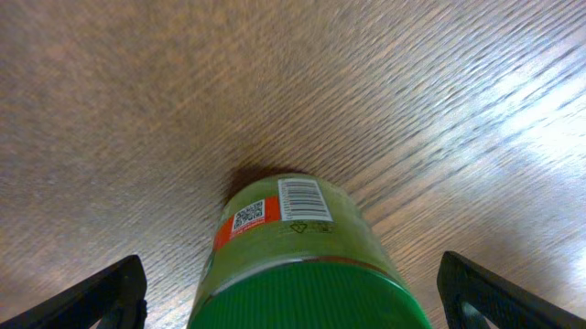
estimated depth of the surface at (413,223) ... 5.7 inches.
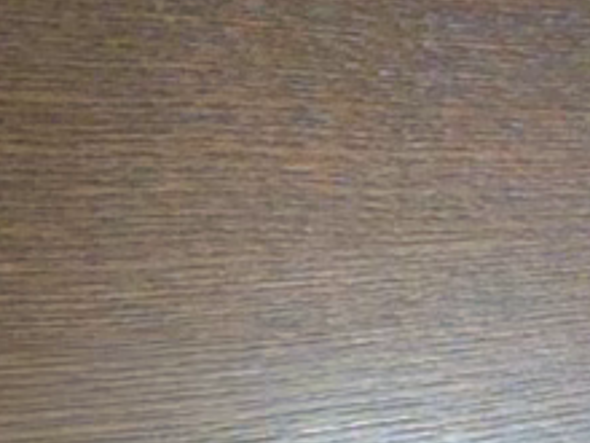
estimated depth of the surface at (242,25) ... 6.4 inches.
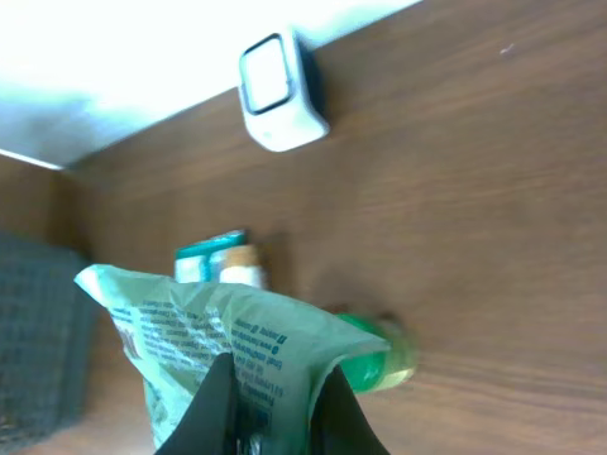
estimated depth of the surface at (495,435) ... 13.7 inches.
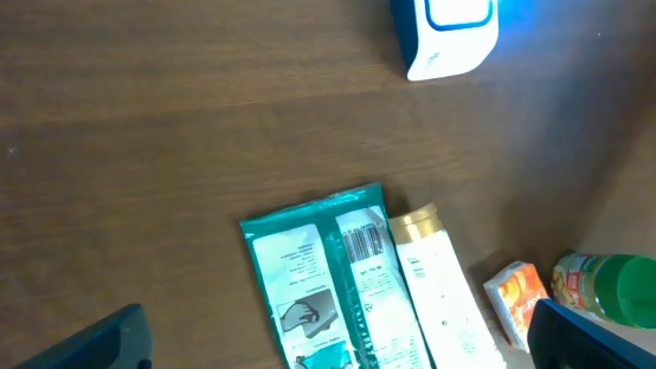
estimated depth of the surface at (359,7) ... 16.8 inches.
